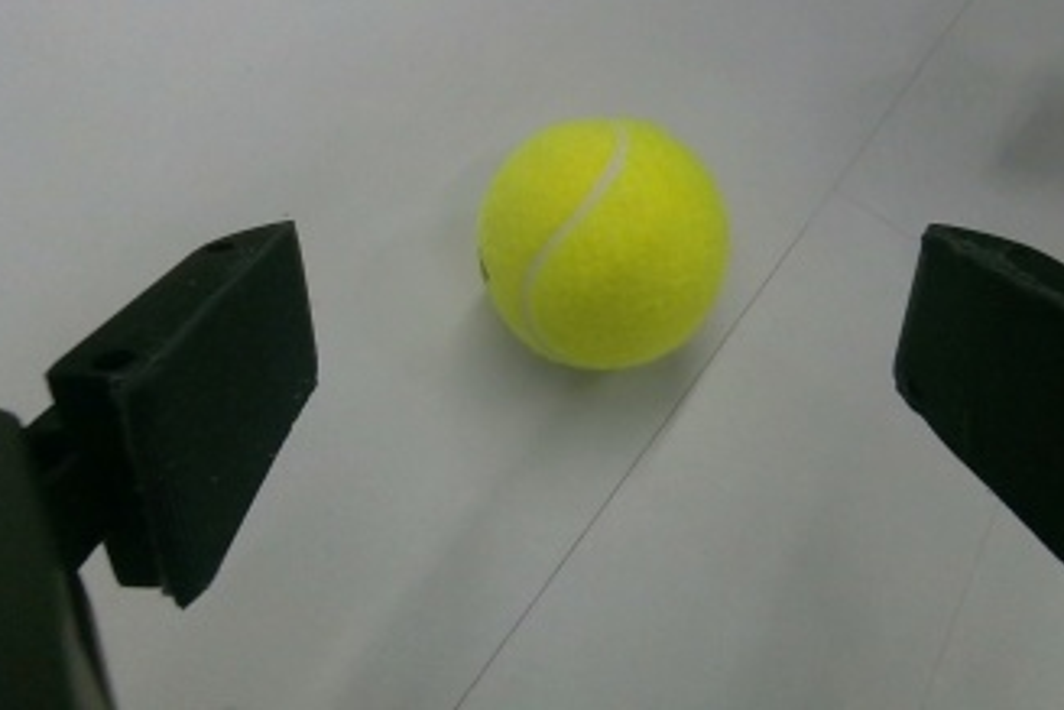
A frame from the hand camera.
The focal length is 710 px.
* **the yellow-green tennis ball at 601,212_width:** 0.063 meters
